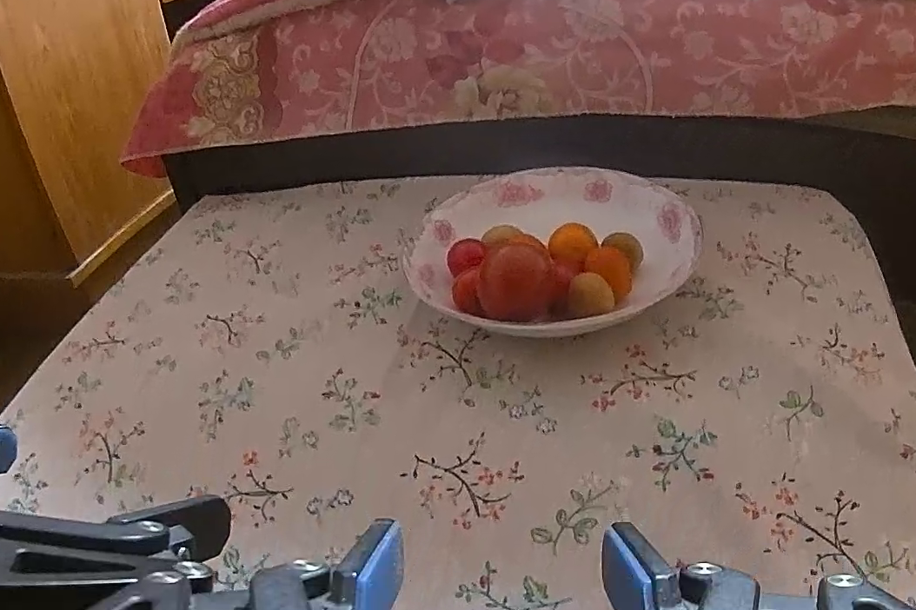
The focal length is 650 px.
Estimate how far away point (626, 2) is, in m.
0.423
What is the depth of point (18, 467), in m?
0.335
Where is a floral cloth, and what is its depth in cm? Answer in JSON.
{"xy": [265, 364], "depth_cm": 38.6}
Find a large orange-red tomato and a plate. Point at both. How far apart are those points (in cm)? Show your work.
Large orange-red tomato: pixel (516, 274), depth: about 33.1 cm
Plate: pixel (535, 203), depth: about 45.3 cm
Gap in the image plane: about 7.5 cm
Depth gap = 45.3 - 33.1 = 12.2 cm
Straight-line distance = sqrt(gap in the image plane^2 + depth gap^2) = sqrt(7.5^2 + 12.2^2) = 14.3 cm
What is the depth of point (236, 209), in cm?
55.4
